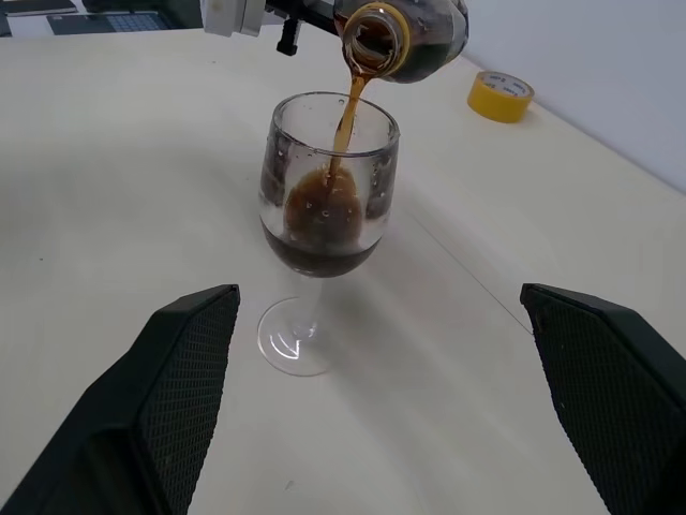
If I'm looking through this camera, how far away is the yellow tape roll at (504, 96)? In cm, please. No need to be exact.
59 cm or so.
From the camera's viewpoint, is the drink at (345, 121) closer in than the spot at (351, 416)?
yep
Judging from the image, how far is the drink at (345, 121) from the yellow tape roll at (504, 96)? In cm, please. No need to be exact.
Looks like 47 cm.
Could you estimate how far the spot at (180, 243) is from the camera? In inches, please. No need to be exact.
About 14 in.
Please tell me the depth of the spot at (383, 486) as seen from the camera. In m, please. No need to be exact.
Somewhere near 0.26 m.
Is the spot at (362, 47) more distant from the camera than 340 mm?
nope
